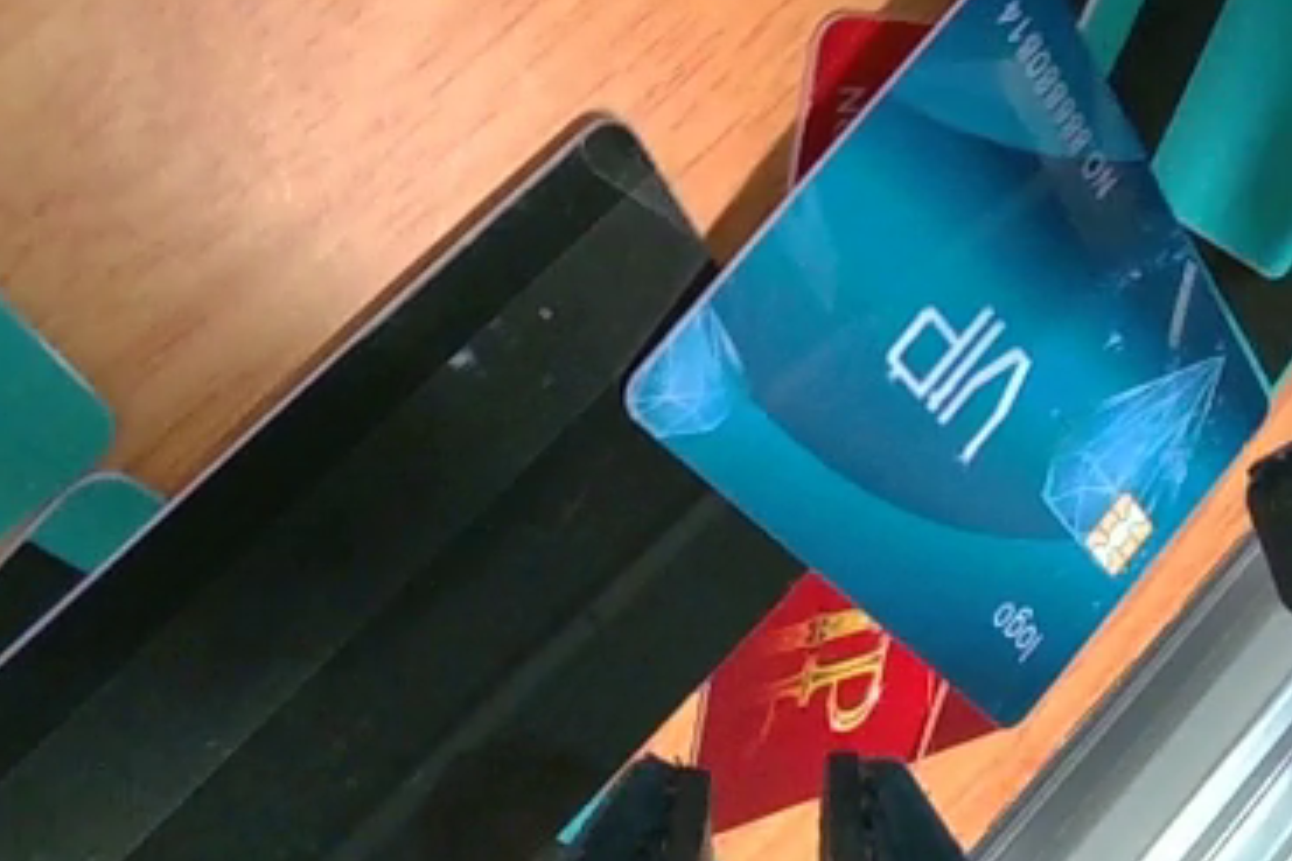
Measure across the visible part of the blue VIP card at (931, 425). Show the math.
Real size ≈ 5.4 cm
Edge pixels: (809, 566), (1150, 176)
Size in the image = sqrt((1150 - 809)^2 + (566 - 176)^2) = 518 px
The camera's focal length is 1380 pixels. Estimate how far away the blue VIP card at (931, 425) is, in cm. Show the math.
Depth = focal length * real size / size in the image = 1380 * 5.4 / 518 = 14.4 cm
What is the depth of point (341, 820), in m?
0.112
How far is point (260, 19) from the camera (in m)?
0.087
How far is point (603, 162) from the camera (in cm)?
10.5
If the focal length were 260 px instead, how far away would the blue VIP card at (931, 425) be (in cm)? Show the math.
Depth = focal length * real size / size in the image = 260 * 5.4 / 518 = 2.7 cm
